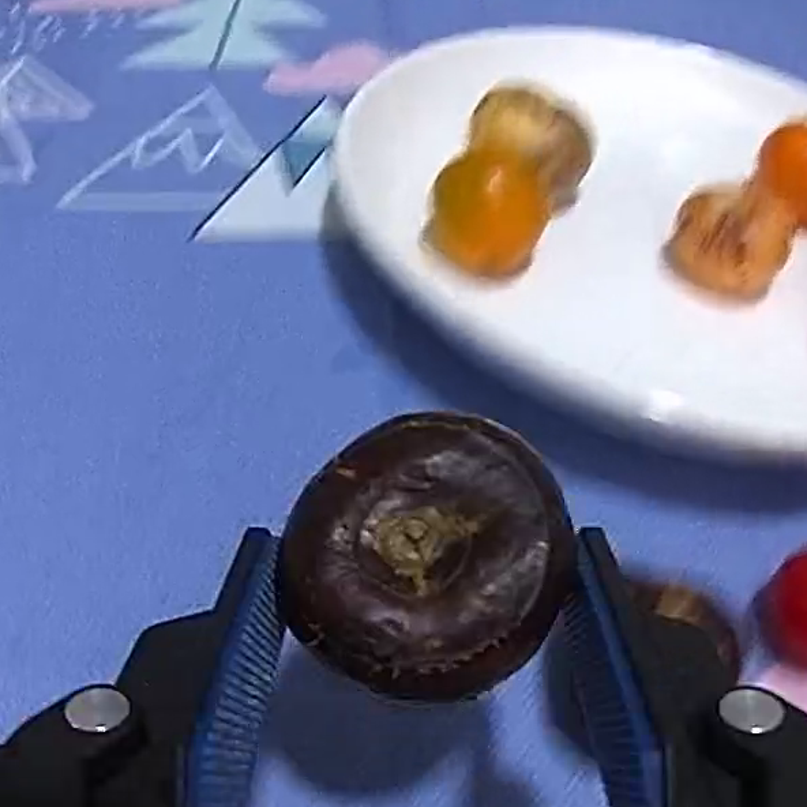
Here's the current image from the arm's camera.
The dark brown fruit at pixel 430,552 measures 3.8 centimeters across.
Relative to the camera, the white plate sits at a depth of 26.0 centimeters.
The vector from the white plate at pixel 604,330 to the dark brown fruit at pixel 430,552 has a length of 16.4 centimeters.
